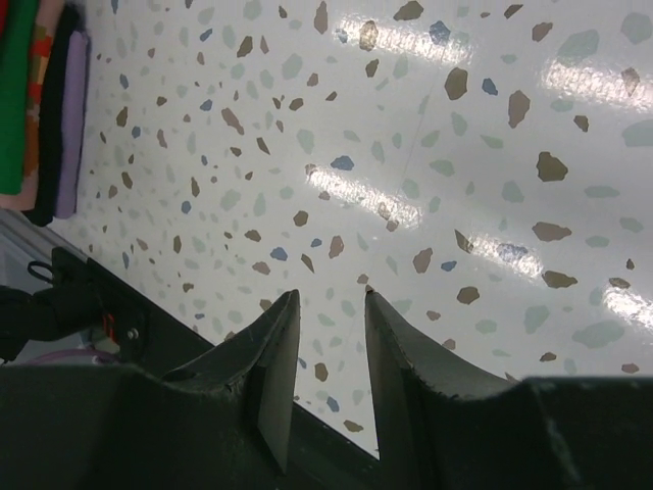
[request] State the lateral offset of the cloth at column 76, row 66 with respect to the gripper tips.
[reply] left by 10.8 inches
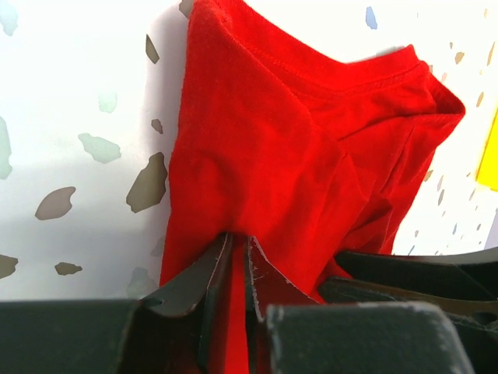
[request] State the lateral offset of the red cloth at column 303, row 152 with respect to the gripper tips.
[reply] right by 1.3 inches
